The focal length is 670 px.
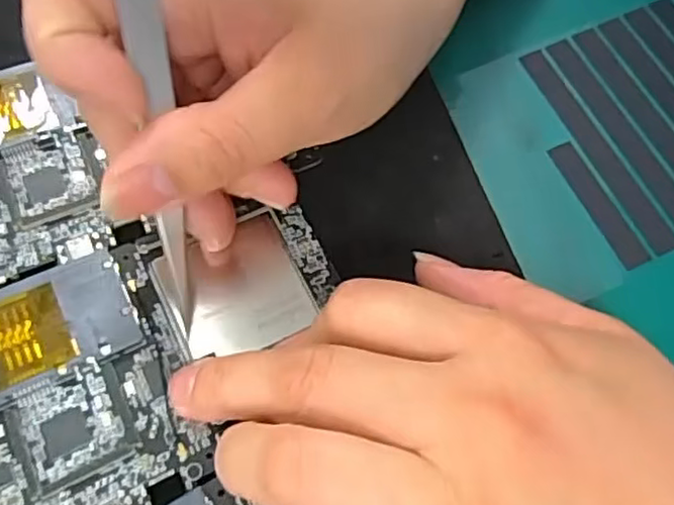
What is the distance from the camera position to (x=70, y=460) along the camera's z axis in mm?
187

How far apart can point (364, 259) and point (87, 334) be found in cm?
8.8

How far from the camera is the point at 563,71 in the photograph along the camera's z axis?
0.257 m

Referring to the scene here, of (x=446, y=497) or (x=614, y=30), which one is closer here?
(x=446, y=497)

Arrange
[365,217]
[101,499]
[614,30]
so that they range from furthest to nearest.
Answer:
1. [614,30]
2. [365,217]
3. [101,499]

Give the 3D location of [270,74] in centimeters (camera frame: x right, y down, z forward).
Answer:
(-1.7, -4.5, 16.2)

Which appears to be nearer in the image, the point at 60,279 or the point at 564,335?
the point at 564,335

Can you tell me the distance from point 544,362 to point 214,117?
0.314 feet

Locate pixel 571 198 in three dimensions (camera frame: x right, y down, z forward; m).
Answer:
(0.085, -0.021, 0.241)

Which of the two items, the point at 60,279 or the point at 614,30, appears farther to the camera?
the point at 614,30

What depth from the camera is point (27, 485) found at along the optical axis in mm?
184

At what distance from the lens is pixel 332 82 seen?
168 mm

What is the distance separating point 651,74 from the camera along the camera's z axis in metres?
0.257

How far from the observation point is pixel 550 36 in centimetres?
26.0

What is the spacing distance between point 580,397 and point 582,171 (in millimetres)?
115

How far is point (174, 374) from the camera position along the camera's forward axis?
0.196 metres

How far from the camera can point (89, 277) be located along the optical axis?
203 millimetres

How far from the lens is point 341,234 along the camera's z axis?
224mm

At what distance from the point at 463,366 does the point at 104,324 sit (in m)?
0.106

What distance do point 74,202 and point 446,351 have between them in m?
0.127

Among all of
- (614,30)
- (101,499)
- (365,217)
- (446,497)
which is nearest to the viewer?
(446,497)

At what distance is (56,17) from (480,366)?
12.3 cm

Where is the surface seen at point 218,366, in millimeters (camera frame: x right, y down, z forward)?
(-32, 30, 184)
